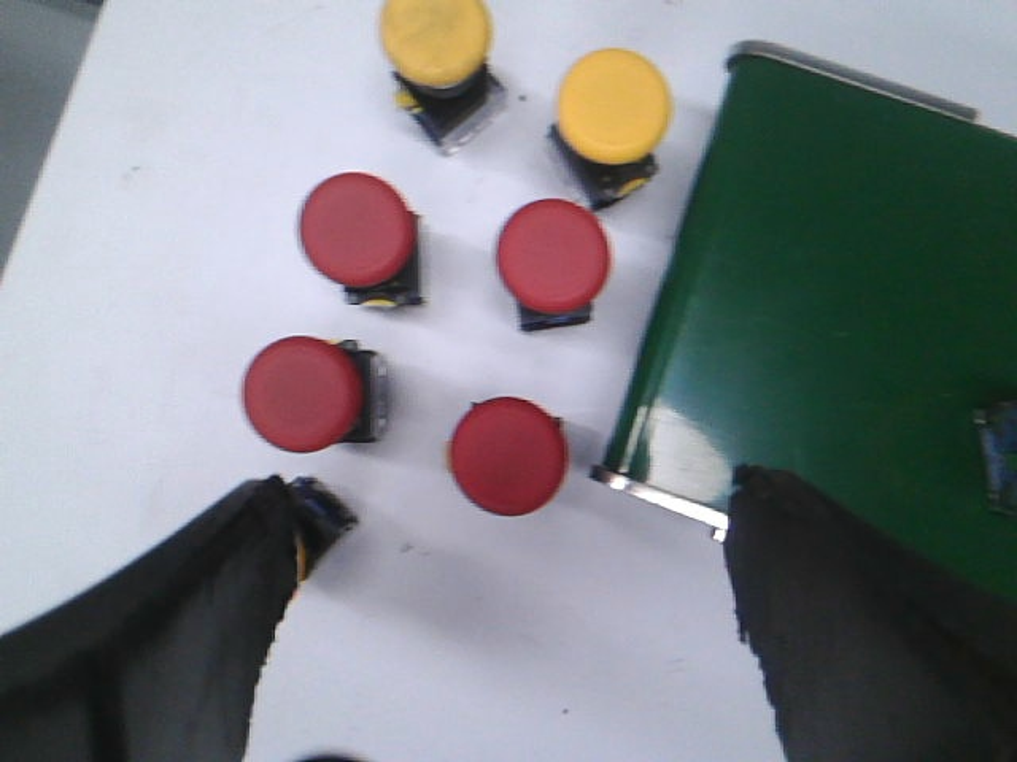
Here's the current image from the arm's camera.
Operator: Seen from the wrist camera, is moving the yellow button at 612,96 toward the red button at 302,381 a move to the right or to the left?
Robot: Left
Operator: Is the yellow button at 612,96 too wide relative to a 8cm gripper opening? Return a boolean.
Robot: False
Operator: Fingers open to 2cm. Is the red button at 302,381 too wide for them? Return a boolean.
Robot: True
